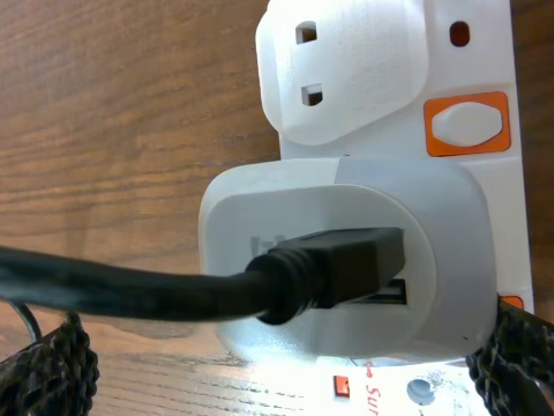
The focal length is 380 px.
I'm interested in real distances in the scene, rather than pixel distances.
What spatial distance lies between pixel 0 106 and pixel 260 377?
0.203 metres

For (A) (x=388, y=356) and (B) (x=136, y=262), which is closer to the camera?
(A) (x=388, y=356)

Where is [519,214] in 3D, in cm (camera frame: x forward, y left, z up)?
(9.9, -6.3, -0.2)

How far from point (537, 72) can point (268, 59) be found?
0.261 ft

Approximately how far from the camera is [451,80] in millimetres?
97

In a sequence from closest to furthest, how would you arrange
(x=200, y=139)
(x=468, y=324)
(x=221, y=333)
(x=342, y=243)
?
(x=342, y=243), (x=468, y=324), (x=221, y=333), (x=200, y=139)

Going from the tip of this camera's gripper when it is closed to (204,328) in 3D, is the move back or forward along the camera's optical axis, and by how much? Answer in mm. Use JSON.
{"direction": "forward", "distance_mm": 68}

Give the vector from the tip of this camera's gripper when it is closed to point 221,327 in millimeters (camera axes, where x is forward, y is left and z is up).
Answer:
(1, 11, 4)

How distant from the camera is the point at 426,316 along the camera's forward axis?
73 mm

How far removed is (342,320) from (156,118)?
126mm

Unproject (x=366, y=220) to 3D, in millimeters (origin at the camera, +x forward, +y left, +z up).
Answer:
(74, -18, -2)

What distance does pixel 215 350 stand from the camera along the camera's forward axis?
162 millimetres

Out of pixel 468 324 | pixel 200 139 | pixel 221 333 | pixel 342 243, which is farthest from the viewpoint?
pixel 200 139

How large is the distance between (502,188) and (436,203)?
3.7 cm

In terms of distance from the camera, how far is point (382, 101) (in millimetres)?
101

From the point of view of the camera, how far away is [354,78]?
10.2 cm

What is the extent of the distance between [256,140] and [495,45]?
8.3 centimetres

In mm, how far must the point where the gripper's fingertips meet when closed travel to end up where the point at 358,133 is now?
62

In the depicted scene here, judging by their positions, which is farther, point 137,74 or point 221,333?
point 137,74

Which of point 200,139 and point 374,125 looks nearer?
point 374,125

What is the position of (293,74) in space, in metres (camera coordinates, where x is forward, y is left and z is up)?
(0.109, -0.005, 0.039)

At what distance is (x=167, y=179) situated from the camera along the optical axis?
0.165 meters

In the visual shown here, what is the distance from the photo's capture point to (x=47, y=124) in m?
0.191

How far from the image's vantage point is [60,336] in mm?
82

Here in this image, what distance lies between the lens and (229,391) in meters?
0.161

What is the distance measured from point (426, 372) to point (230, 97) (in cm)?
11.8

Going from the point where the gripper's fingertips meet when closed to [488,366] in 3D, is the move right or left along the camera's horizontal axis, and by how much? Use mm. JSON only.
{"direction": "right", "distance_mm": 52}
